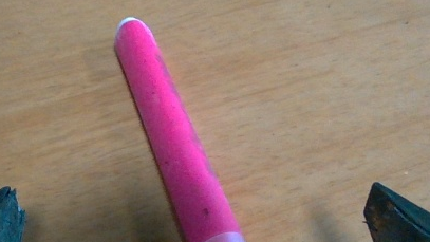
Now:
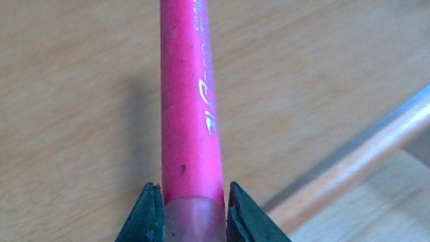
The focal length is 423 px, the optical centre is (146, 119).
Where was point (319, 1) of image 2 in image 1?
out of view
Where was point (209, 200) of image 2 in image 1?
moved
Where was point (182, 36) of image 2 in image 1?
moved
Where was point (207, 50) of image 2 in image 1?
moved
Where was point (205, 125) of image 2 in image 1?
moved
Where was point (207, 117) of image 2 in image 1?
moved
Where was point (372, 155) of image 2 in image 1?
out of view
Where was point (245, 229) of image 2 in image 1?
on the gripper
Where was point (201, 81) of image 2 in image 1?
moved
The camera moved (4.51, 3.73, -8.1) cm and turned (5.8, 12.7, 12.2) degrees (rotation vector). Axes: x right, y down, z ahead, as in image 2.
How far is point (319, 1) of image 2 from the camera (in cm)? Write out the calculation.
Match in image 1: out of view, so can't triangulate
Estimated depth: about 28.4 cm
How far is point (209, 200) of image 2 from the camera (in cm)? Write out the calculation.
Match in image 1: it moved, so can't triangulate
Estimated depth: about 10.0 cm
